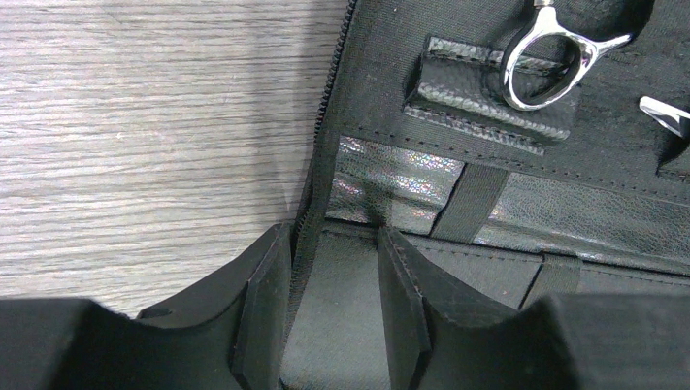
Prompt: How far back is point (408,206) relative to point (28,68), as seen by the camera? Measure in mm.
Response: Around 35 mm

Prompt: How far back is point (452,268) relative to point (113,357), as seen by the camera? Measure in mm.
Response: Around 121 mm

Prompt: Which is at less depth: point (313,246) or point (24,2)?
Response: Point (24,2)

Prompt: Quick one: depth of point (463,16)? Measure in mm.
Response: Around 119 mm

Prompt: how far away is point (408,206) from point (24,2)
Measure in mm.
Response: Around 125 mm

